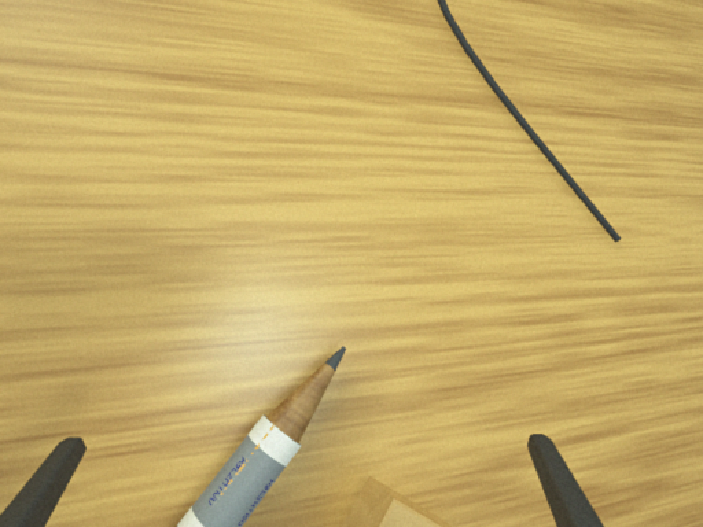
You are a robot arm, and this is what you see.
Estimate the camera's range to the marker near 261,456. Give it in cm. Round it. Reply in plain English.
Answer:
The marker near 261,456 has a depth from the camera of 16 cm.
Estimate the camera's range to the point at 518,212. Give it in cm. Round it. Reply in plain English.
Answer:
The point at 518,212 has a depth from the camera of 23 cm.
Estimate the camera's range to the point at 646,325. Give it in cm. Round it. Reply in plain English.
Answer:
The point at 646,325 has a depth from the camera of 25 cm.
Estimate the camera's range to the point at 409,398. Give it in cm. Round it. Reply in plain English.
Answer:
The point at 409,398 has a depth from the camera of 20 cm.
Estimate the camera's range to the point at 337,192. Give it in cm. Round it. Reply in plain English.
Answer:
The point at 337,192 has a depth from the camera of 20 cm.
